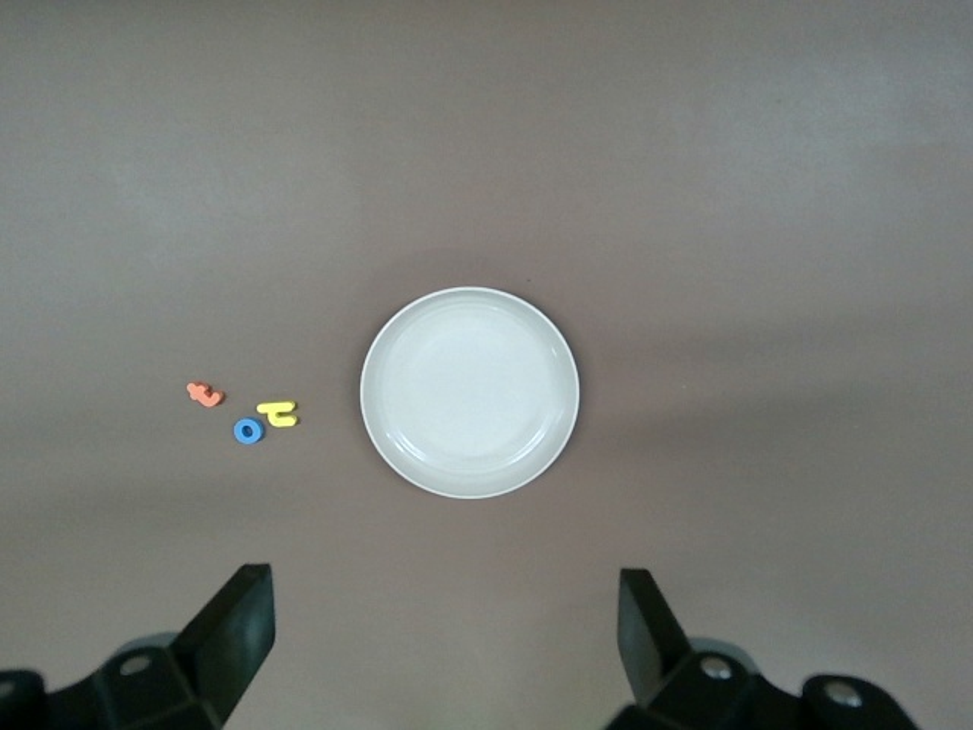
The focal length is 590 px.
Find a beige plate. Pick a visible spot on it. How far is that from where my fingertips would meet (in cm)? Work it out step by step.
Where the fingertips would meet: pixel (451, 581), depth: about 16.4 cm
Beige plate: pixel (469, 393), depth: about 55.4 cm
Ahead = object depth - fingertip depth = 55.4 - 16.4 = 39.0 cm
Right of the fingertips: about -0.9 cm
Down from the fingertips: about -3.6 cm
Straight-line distance = sqrt(ahead^2 + right^2 + down^2) = sqrt(39.0^2 + (-0.9)^2 + (-3.6)^2) = 39.2 cm
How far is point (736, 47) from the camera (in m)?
0.501
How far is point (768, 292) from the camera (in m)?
0.544
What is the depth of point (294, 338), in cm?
54.3
